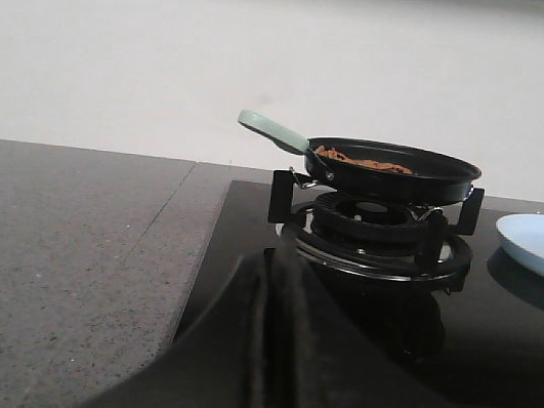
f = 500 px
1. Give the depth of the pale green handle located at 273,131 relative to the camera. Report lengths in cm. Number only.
38.2
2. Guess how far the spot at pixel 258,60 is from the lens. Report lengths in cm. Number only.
70.1
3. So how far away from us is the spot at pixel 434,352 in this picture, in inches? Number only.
12.6
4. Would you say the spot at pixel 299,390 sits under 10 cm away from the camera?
yes
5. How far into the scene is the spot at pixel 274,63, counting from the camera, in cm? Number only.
70.1
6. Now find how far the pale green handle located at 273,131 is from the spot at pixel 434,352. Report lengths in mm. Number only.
189
